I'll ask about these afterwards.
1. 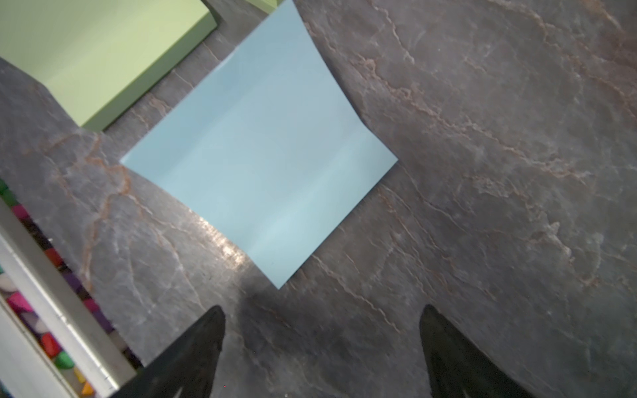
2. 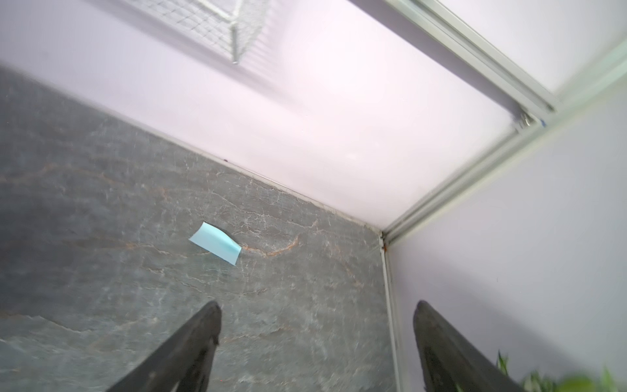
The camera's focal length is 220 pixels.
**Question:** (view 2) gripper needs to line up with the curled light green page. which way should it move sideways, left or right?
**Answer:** left

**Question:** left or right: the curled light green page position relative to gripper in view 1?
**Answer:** left

